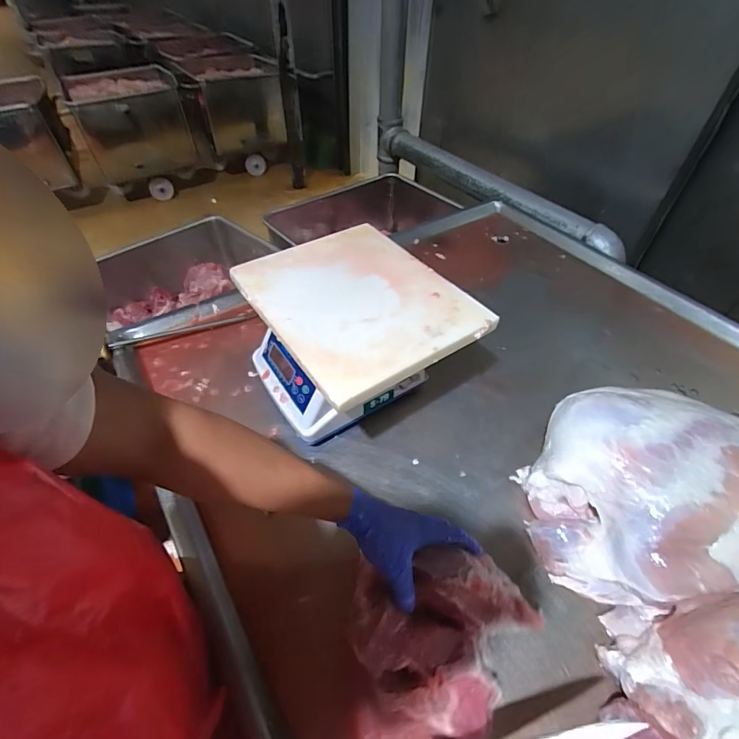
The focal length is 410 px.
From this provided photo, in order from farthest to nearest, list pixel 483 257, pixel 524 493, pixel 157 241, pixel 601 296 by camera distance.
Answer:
pixel 157 241 > pixel 483 257 > pixel 601 296 > pixel 524 493

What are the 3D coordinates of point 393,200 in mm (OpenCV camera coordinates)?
(110, -773, 1857)

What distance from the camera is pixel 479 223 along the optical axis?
119.0 centimetres

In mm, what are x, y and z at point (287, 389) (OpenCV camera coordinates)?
(-139, 34, 692)

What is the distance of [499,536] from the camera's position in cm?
58.9

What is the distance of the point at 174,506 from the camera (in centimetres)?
59.6

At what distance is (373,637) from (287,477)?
0.596ft

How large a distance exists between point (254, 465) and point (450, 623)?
0.283 metres

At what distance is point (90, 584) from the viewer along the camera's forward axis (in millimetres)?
239

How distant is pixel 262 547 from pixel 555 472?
0.443 meters

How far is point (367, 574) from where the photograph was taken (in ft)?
1.519

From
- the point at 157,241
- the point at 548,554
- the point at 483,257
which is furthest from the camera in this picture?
the point at 157,241

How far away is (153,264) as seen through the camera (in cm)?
150.4

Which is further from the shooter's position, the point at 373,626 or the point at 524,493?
the point at 524,493

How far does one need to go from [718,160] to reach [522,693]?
176.8 centimetres

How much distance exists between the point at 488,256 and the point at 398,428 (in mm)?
620

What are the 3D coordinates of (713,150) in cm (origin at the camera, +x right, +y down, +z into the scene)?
(116.7, -74.3, 137.6)

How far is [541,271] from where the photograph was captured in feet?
3.481

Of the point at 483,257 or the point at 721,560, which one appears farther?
the point at 483,257

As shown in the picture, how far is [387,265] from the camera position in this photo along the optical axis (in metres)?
0.746

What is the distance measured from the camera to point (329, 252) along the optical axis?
76.2 cm

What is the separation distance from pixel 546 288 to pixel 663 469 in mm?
588

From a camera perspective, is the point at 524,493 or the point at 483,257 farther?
the point at 483,257
